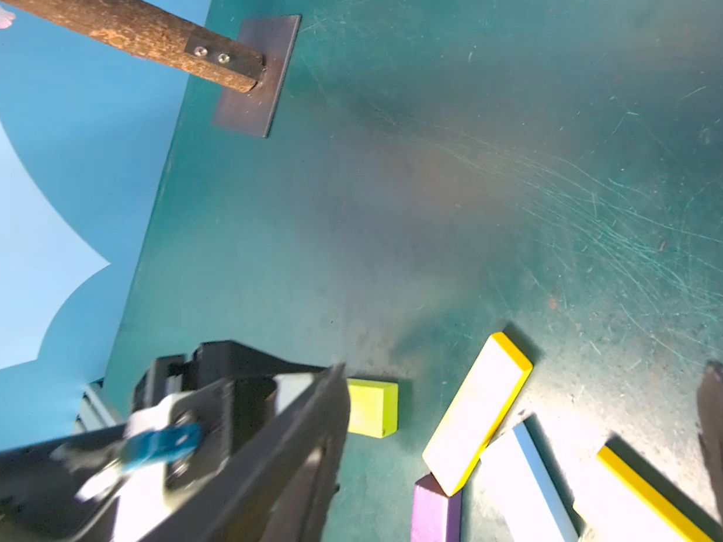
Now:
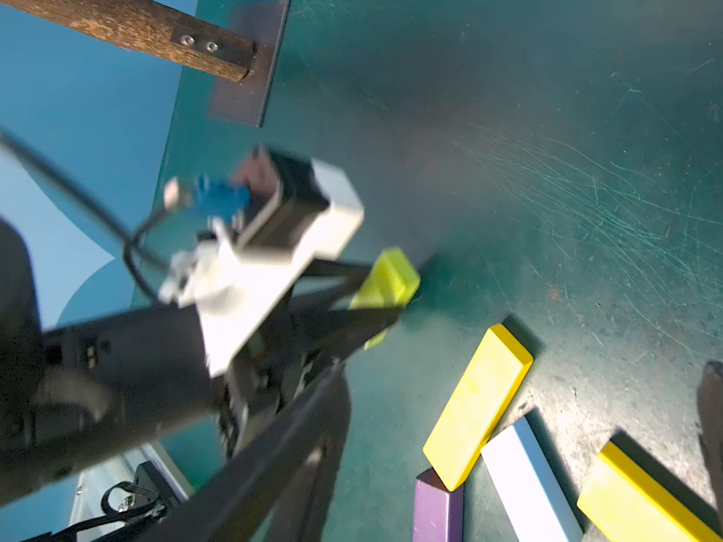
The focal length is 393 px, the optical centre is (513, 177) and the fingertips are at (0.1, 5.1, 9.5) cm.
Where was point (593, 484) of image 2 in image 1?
[589, 488]
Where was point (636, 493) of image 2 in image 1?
[632, 495]
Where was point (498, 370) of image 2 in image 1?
[498, 376]
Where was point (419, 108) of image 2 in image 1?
[426, 124]
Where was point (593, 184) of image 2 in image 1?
[592, 200]
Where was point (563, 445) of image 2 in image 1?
[559, 451]
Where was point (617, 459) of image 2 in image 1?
[612, 463]
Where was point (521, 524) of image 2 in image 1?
[518, 529]
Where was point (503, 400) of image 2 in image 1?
[503, 406]
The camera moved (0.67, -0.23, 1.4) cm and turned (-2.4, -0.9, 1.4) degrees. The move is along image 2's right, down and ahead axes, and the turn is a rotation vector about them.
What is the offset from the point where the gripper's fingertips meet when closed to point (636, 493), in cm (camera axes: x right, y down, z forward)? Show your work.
In image 1: (632, 495)
Lens distortion: small
Without the rotation = (632, 495) rotated by (2.4, 0.9, -1.4) degrees = (642, 467)
Disparity in y = 467 - 493 = -26 px
Pixels from centre = 467 - 177 = 290 px
Depth = (focal length * move down - pixels from centre * move ahead) / disparity = (393 * (-0.23) - 290 * 1.4) / (-26) = (-90.39 - 406) / (-26) = -496.39 / (-26) = 19.1 cm
Right of the camera ~ 6.0 cm
Down from the camera ~ 14.4 cm
From the fingertips = (right, down, depth) - fingertips = (6.0, 14.4, 19.1) - (0.1, 5.1, 9.5) = (5.9, 9.3, 9.6) cm
Between the fingers? no
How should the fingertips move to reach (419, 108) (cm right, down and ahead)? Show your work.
In image 1: (426, 124)
Lens distortion: small, but non-square pixels can throw off triangulation
Depth by eye ~ 31.8 cm
Right of the camera ~ -7.6 cm
Down from the camera ~ -5.2 cm
From the fingertips = (right, down, depth) - fingertips = (-7.6, -5.2, 31.8) - (0.1, 5.1, 9.5) = (-7.7, -10.3, 22.3) cm
Between the fingers? no
